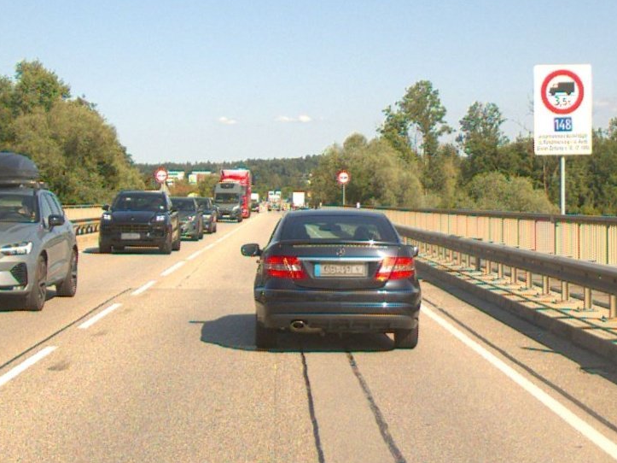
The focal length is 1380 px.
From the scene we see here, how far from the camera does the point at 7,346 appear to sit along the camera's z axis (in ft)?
47.6

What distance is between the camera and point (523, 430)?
30.6 feet

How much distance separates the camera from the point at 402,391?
11.2m

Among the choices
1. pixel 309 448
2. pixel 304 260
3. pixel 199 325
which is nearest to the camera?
pixel 309 448

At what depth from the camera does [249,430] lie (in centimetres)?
938

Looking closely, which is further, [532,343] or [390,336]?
[532,343]

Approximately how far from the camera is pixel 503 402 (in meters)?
10.7

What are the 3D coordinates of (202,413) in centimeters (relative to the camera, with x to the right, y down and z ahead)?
(-77, 127, 1007)

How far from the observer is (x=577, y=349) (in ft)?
47.5

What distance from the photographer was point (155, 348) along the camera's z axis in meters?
14.5

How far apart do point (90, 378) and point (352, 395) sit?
7.86ft

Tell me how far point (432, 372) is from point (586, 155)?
12.6m

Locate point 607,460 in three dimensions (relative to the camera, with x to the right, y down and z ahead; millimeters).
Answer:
(1780, 1304, 8254)

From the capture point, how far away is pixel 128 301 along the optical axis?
21.1 meters

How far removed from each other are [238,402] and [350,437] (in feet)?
5.76

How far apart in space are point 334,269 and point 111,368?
2.25 metres

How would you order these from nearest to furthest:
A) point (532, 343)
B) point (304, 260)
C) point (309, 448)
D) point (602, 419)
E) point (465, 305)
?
1. point (309, 448)
2. point (602, 419)
3. point (304, 260)
4. point (532, 343)
5. point (465, 305)

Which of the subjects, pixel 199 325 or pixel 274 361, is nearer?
pixel 274 361

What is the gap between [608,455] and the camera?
853 cm

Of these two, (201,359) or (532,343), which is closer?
(201,359)

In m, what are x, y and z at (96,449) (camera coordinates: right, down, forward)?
(-1.33, 1.30, 8.67)

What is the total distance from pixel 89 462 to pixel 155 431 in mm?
1157

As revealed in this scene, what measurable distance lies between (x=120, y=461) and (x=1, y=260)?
10.4m
